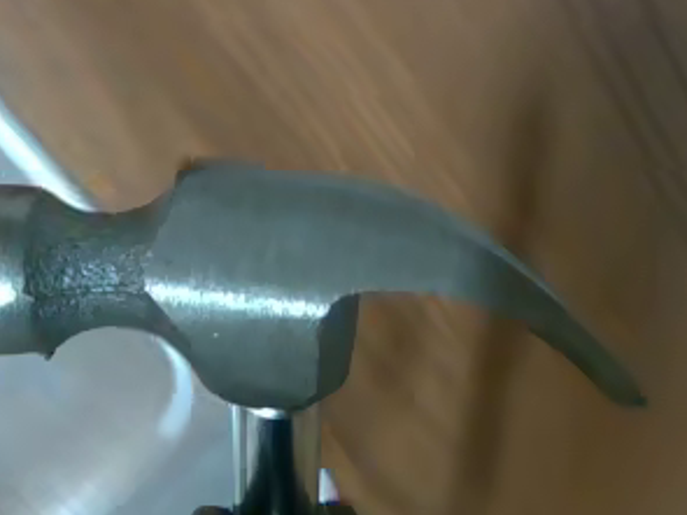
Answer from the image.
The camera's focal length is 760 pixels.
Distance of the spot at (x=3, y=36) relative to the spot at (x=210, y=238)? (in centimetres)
Roughly 23.4 centimetres
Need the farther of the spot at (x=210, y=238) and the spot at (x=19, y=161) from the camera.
The spot at (x=19, y=161)
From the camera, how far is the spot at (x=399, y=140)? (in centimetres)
Roughly 30.6 centimetres
